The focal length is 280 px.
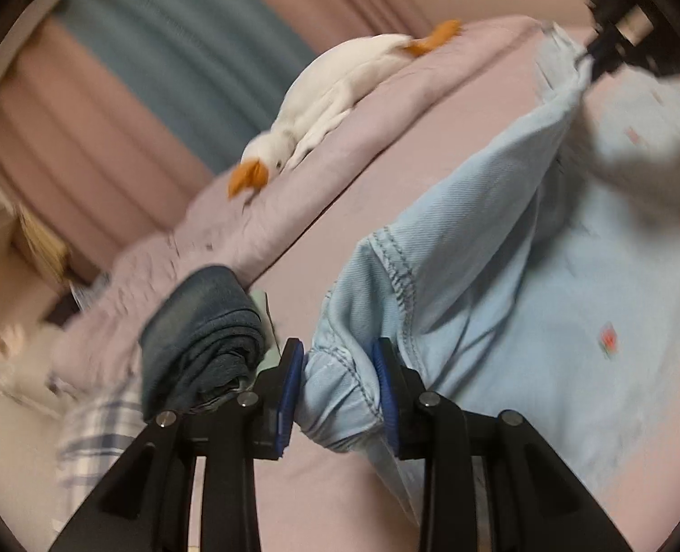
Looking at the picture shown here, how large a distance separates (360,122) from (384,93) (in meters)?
0.118

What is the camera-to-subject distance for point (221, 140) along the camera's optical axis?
3.282 feet

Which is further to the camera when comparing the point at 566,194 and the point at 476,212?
the point at 566,194

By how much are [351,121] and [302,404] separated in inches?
21.48

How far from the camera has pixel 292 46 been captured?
0.934 meters

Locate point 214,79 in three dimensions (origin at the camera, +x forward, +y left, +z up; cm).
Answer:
(86.3, 52.9, 83.0)

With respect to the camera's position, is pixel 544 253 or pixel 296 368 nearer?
pixel 296 368

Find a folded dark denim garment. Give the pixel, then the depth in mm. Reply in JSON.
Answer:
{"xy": [204, 334], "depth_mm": 268}

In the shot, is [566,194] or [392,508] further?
[566,194]

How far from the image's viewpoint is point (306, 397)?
9.4 cm

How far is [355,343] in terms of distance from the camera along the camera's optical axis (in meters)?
0.101

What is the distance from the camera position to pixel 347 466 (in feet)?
0.595

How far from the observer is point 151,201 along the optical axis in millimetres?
952

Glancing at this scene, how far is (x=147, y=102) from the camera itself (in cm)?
76.5

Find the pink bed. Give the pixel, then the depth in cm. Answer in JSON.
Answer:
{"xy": [367, 189], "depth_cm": 43.1}

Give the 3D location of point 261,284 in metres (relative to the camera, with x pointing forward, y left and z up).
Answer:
(0.462, 0.134, -0.015)

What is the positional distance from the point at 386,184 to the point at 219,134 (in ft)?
3.082

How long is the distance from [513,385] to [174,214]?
125.4 centimetres

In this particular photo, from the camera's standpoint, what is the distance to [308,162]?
19.36 inches
